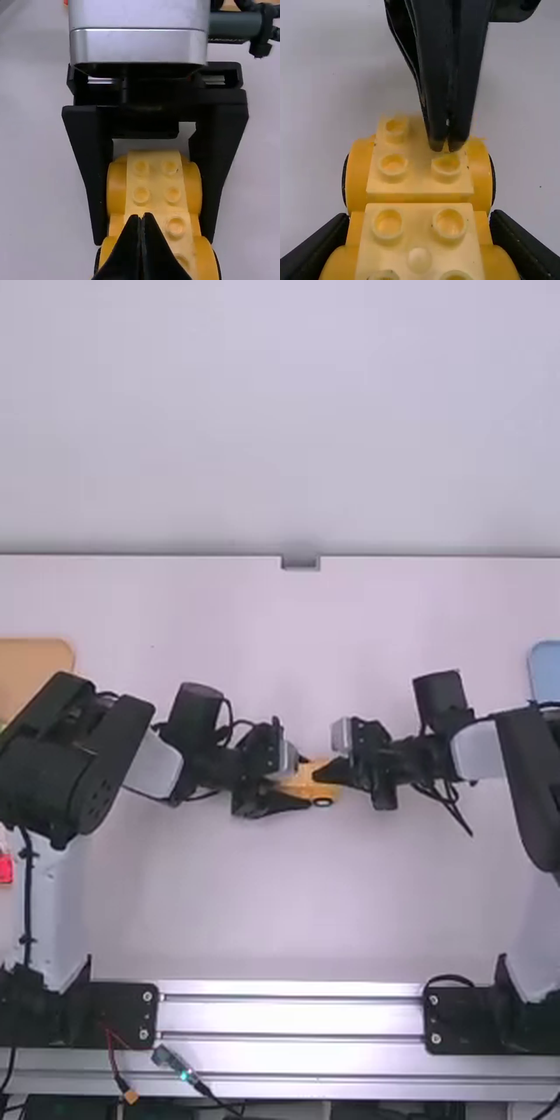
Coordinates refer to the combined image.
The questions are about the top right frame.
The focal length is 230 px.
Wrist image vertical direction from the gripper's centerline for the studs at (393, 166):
up
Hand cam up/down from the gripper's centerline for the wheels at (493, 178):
up
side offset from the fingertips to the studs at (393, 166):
0.9 cm left
